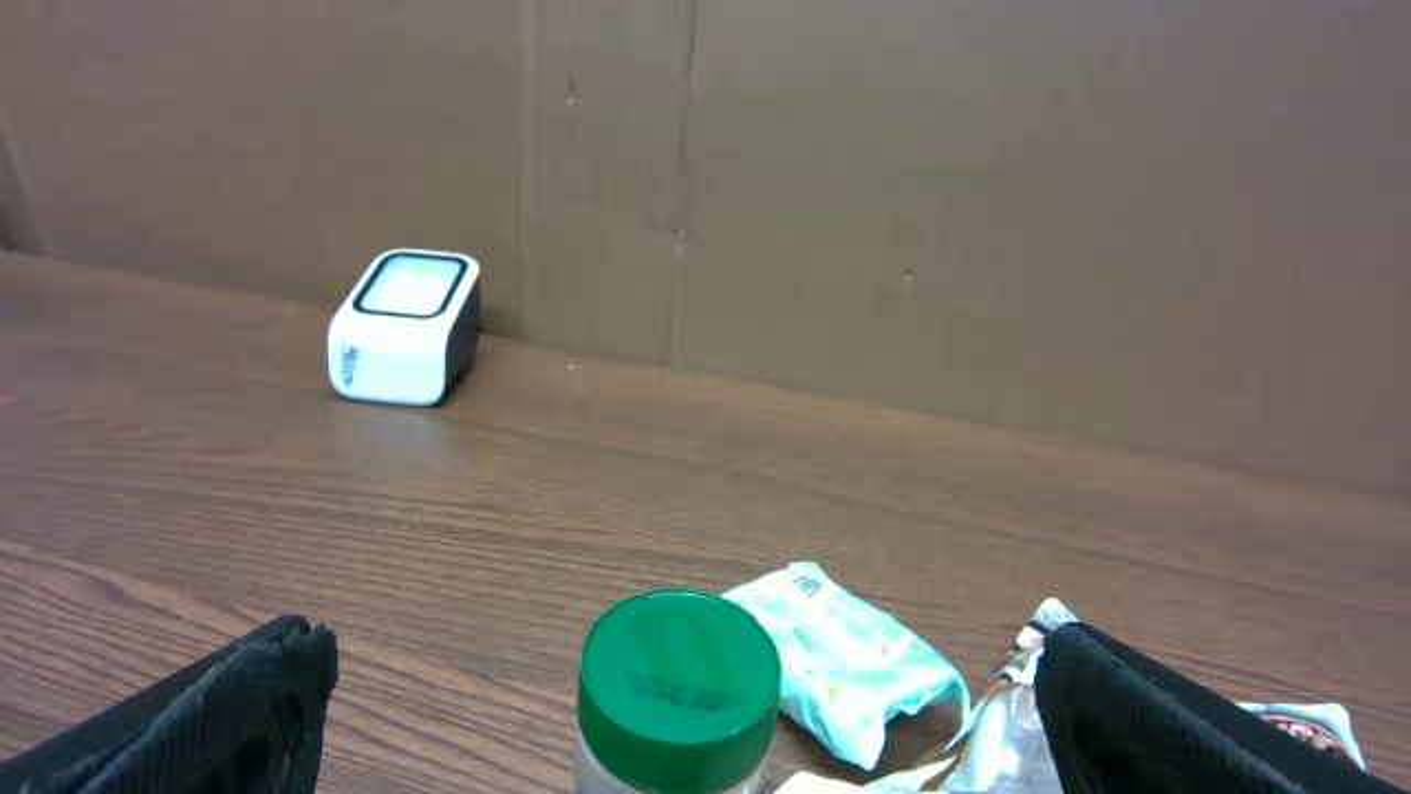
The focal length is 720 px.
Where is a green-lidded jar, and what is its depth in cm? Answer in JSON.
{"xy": [682, 660], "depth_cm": 22.8}
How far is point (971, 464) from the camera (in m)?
0.537
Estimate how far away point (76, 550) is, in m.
0.369
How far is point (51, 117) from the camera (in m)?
0.735
